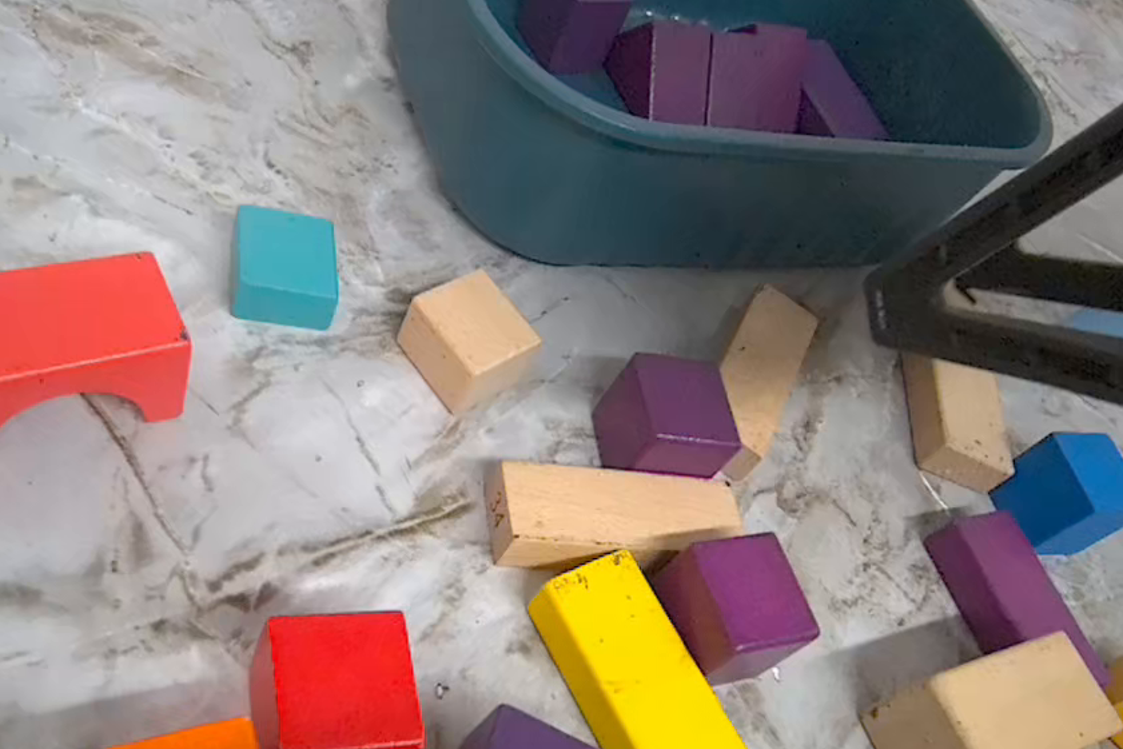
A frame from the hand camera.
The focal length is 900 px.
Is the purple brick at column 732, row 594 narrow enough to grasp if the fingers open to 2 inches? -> Yep.
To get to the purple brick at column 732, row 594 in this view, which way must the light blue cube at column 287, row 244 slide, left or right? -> right
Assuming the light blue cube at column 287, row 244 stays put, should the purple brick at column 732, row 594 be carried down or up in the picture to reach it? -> up
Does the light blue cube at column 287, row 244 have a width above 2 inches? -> Nope.
